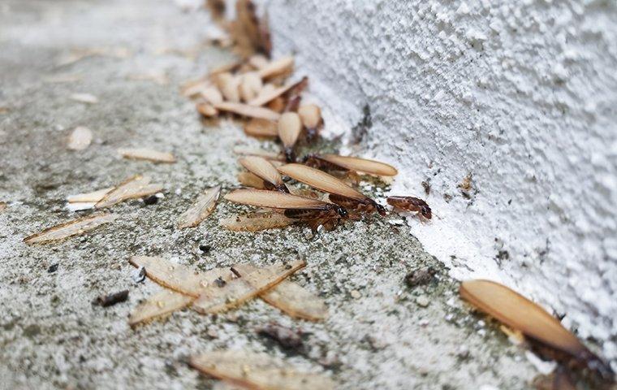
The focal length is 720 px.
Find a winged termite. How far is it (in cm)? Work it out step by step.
Location: (533, 325)
Endpoints: (465, 281), (611, 375)
Size in pixels = √((611 − 465)² + (375 − 281)²) = 174 px
Real size ≈ 1.4 cm
Distance = focal length × real size / size in pixels = 720 × 1.4 / 174 = 5.8 cm
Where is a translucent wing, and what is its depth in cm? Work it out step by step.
Location: (273, 199)
Endpoints: (225, 195), (328, 205)
Size in pixels = √((328 − 225)² + (205 − 195)²) = 103 px
Real size ≈ 1.0 cm
Distance = focal length × real size / size in pixels = 720 × 1.0 / 103 = 7.0 cm
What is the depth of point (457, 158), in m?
0.070
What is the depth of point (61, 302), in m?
0.062
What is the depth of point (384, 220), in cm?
7.2
